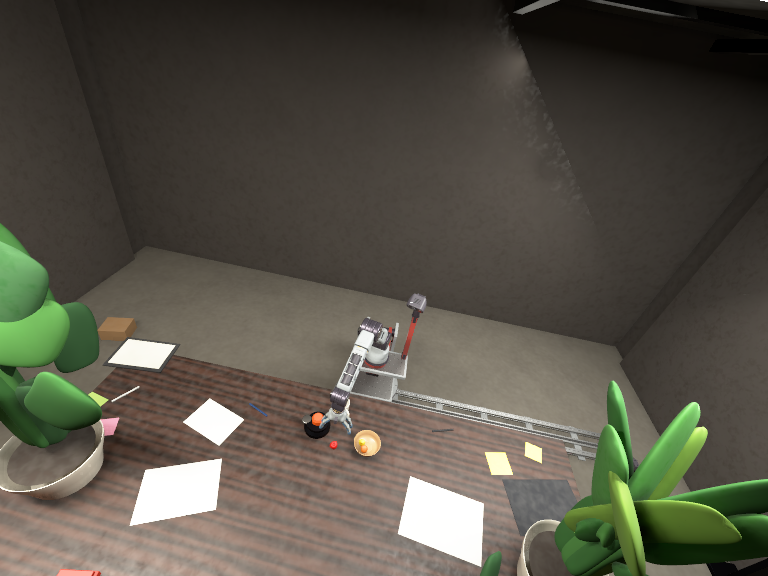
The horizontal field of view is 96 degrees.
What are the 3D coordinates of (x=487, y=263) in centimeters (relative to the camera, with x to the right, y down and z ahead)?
(115.3, -27.3, 384.7)

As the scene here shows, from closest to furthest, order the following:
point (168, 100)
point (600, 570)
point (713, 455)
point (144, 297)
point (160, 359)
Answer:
point (600, 570)
point (160, 359)
point (713, 455)
point (168, 100)
point (144, 297)

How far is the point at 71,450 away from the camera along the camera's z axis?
1.538 meters

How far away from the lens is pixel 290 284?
4212 mm

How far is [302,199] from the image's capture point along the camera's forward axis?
12.170 feet

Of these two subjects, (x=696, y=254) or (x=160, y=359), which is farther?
(x=696, y=254)

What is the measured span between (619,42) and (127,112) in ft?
14.474

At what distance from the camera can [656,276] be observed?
3.661 metres

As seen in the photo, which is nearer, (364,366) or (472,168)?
(364,366)

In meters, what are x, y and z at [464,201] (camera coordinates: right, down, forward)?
(0.812, -0.872, 3.481)

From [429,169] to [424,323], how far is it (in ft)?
5.602

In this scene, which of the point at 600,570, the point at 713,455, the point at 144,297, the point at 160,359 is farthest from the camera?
the point at 144,297

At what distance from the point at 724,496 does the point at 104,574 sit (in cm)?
218.8

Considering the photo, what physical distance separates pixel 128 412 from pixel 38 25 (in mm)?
3051

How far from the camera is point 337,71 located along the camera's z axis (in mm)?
2981

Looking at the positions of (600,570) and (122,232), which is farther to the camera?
(122,232)

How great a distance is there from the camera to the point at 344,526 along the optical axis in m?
1.622

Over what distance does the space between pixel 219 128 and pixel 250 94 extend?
0.493m

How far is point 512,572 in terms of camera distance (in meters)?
1.584

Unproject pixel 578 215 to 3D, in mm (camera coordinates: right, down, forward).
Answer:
(1918, -715, 3406)

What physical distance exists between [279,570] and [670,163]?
4061 millimetres

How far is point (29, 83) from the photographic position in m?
2.659

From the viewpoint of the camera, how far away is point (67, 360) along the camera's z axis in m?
1.406
